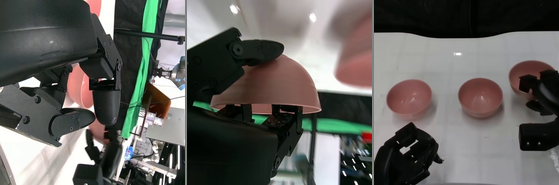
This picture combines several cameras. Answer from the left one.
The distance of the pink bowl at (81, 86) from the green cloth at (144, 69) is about twenty-eight inches.
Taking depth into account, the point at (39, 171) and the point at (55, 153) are two inches apart.
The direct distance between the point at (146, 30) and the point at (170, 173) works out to ninety-five inches.
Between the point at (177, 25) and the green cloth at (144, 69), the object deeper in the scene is the point at (177, 25).
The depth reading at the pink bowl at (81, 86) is thirteen inches.
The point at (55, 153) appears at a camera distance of sixteen inches.
